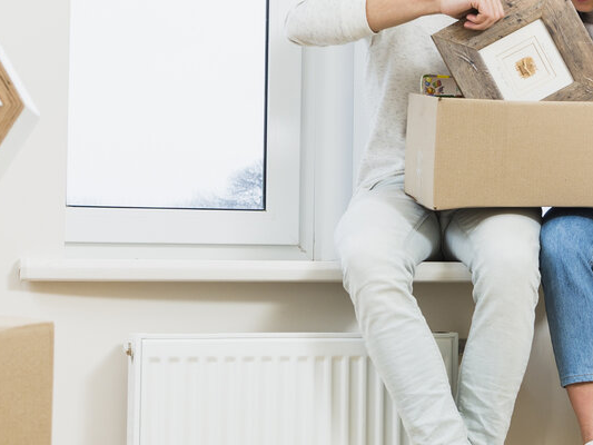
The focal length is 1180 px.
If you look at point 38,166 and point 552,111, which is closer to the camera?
point 552,111

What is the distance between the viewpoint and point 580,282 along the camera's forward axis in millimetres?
1423

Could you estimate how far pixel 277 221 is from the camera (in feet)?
6.00

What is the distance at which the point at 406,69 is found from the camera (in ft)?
5.36

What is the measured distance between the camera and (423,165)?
1.41m

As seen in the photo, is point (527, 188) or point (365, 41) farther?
point (365, 41)

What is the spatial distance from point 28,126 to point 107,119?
1.03m

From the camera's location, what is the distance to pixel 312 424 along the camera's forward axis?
1.55 m

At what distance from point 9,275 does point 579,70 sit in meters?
0.81

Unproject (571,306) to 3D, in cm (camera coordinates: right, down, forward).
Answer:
(34, 10, 142)

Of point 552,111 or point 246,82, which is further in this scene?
point 246,82

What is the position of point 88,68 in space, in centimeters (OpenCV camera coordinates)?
(-30, -23, 181)

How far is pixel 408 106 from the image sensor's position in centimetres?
155

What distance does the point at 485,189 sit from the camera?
136 centimetres

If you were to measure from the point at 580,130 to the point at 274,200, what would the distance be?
0.61 metres

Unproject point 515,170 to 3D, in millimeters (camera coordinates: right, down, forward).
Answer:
(256, -61, 1351)

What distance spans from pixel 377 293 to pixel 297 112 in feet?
1.64

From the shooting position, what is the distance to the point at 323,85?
182 centimetres

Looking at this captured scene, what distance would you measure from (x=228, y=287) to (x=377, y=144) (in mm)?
294

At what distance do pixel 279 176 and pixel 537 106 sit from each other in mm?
588

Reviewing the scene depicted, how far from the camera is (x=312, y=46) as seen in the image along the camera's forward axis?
66.5 inches
